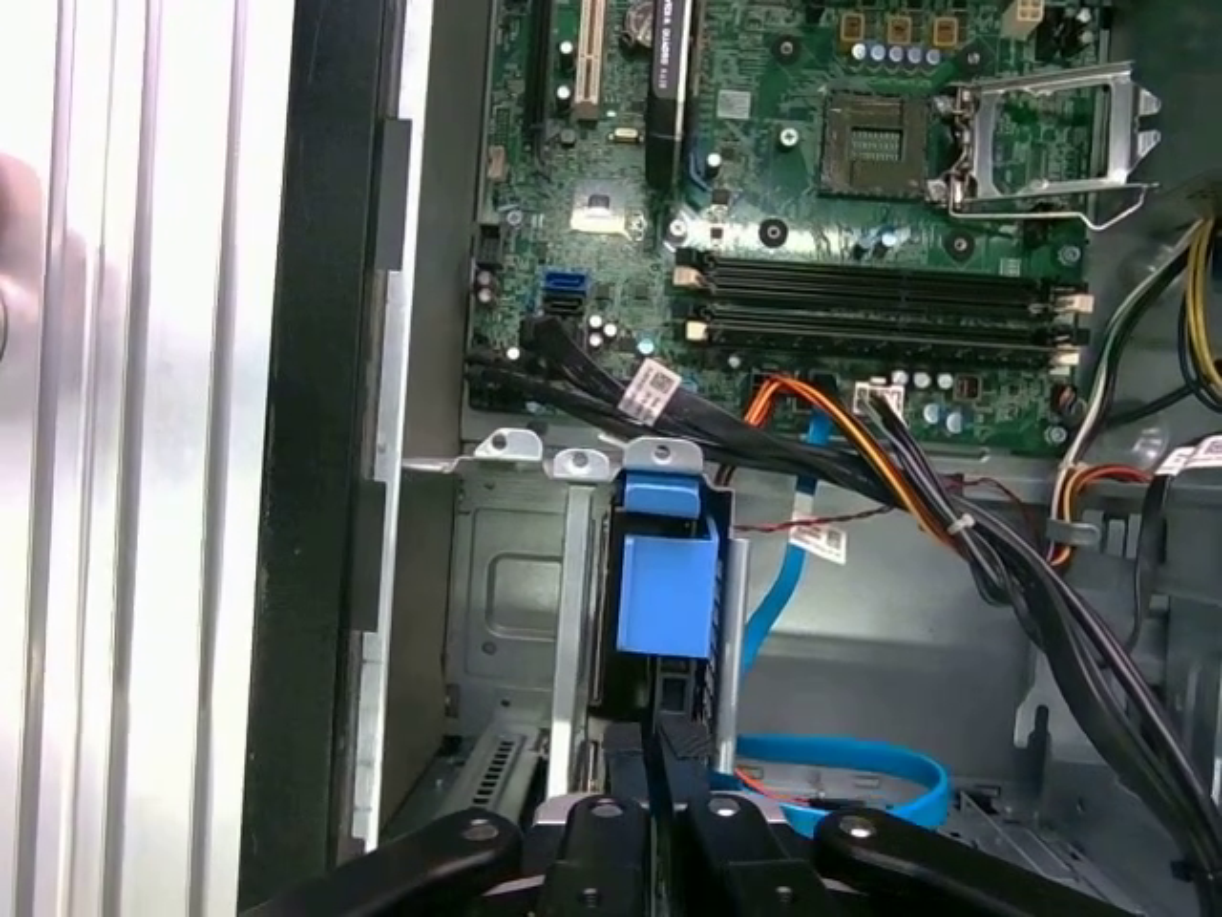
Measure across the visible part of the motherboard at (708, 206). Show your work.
Actual span ≈ 24.2 cm
Opposite edges: (483, 193), (1087, 230)
Span in pixels = √((1087 - 483)² + (230 - 193)²) = 605 px
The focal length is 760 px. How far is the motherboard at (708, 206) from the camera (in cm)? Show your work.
Distance = focal length × actual span / span in pixels = 760 × 24.2 / 605 = 30.4 cm
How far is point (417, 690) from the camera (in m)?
0.265
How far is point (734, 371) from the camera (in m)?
0.302
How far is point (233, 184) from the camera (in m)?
0.334
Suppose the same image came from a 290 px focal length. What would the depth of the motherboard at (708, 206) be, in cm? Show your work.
Distance = focal length × actual span / span in pixels = 290 × 24.2 / 605 = 11.6 cm
